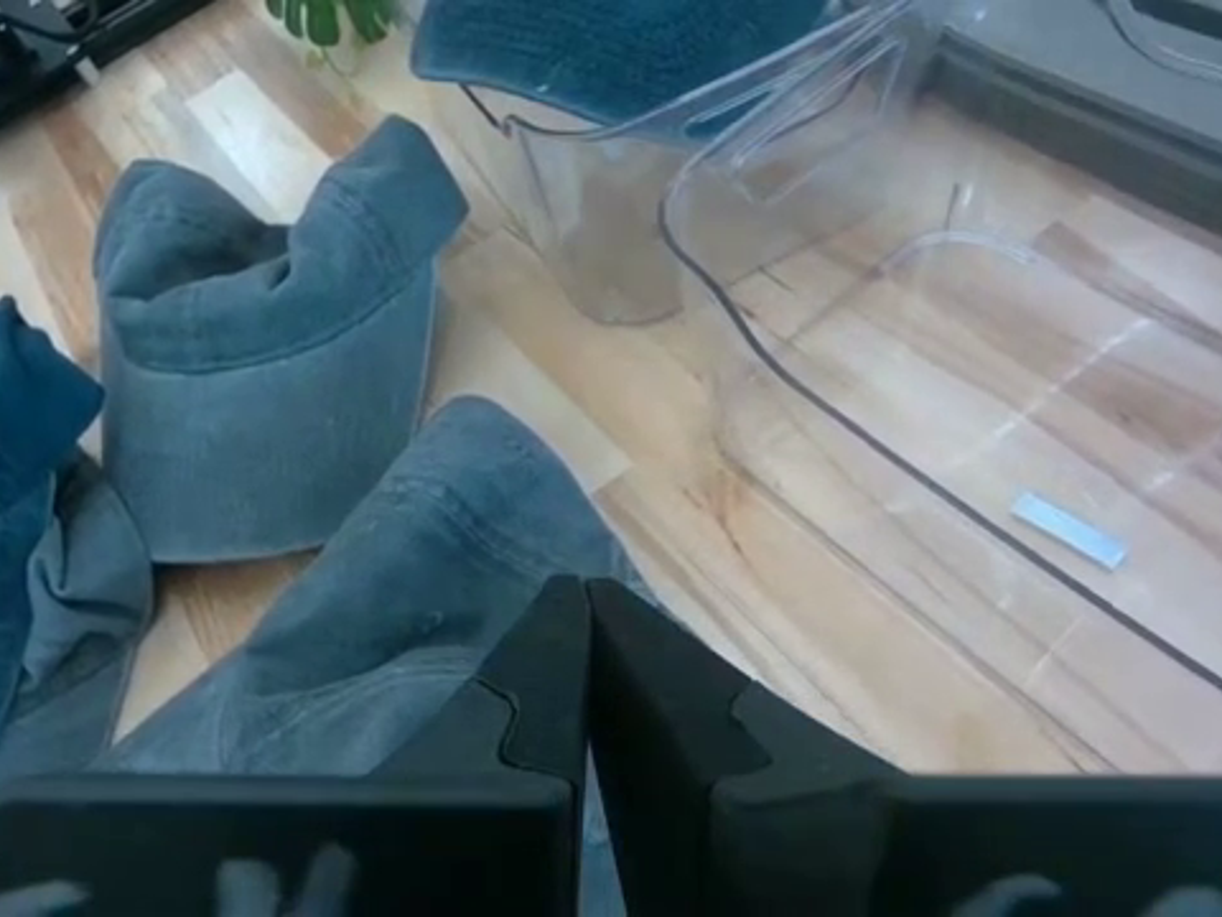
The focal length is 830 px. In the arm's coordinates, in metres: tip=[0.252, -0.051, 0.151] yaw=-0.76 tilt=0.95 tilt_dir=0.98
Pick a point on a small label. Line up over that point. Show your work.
Small label: pixel (1067, 531)
Going straight down, the gripper lands at: (673, 830)
Error right in the picture: about 0.139 m
Error up in the picture: about 0.087 m
Picture right, in the arm's axes = (cos(yaw), sin(yaw)) = (cos(-0.76), sin(-0.76)) = (0.725, -0.689)
Picture up, in the arm's axes = (-sin(yaw), cos(yaw)) = (0.689, 0.725)
Move = error right * picture right + error up * picture up = 0.139 * (0.725, -0.689) + 0.087 * (0.689, 0.725) = (0.161, -0.033) m
Goal = tip + move = (0.252, -0.051) + (0.161, -0.033) = (0.413, -0.084) m
Length of the move = sqrt(0.161^2 + (-0.033)^2) = 0.164 m
Lined up to begin with (within 0.02 m)? 0.164 >= 0.02, so no
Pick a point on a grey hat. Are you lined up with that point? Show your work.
Grey hat: pixel (423, 548)
Going straight down, the gripper lands at: (673, 830)
Error right in the picture: about -0.065 m
Error up in the picture: about 0.074 m
Picture right, in the arm's axes = (cos(yaw), sin(yaw)) = (cos(-0.76), sin(-0.76)) = (0.725, -0.689)
Picture up, in the arm's axes = (-sin(yaw), cos(yaw)) = (0.689, 0.725)
Move = error right * picture right + error up * picture up = -0.065 * (0.725, -0.689) + 0.074 * (0.689, 0.725) = (0.004, 0.098) m
Goal = tip + move = (0.252, -0.051) + (0.004, 0.098) = (0.256, 0.047) m
Length of the move = sqrt(0.004^2 + 0.098^2) = 0.098 m
Lined up (within 0.02 m)? 0.098 >= 0.02, so no
